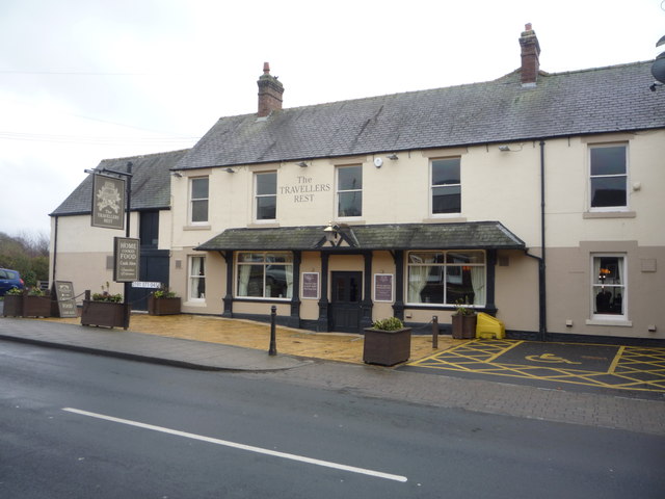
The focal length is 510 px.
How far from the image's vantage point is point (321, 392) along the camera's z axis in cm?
911

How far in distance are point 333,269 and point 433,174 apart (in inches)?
196

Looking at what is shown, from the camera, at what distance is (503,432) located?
6.89 m

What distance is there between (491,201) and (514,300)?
3312mm

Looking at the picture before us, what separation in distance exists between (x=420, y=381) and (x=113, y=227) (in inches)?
456

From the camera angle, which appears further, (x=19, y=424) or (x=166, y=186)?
(x=166, y=186)

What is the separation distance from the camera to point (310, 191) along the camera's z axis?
64.1 feet

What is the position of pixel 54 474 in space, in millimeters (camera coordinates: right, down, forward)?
(-2667, 2159, 4902)

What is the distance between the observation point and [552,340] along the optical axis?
1577cm

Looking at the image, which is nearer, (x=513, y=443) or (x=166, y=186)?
(x=513, y=443)

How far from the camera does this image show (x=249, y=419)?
7.08 meters

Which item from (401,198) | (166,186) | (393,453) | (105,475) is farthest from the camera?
(166,186)

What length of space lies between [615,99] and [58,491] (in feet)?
58.5

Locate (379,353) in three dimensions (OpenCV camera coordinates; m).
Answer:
(1.07, 2.36, 11.55)

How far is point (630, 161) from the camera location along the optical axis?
1520 cm

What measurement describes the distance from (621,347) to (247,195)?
14098mm

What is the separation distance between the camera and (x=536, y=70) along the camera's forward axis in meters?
18.5

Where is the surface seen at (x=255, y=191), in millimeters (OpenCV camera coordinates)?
(-3144, -2342, 20750)

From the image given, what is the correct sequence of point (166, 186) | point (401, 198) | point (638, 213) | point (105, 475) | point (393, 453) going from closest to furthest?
1. point (105, 475)
2. point (393, 453)
3. point (638, 213)
4. point (401, 198)
5. point (166, 186)

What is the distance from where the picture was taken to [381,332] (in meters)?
11.6

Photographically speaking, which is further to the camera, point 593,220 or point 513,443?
point 593,220

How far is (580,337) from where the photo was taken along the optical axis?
1547 cm

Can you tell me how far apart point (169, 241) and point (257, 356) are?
11.9 metres
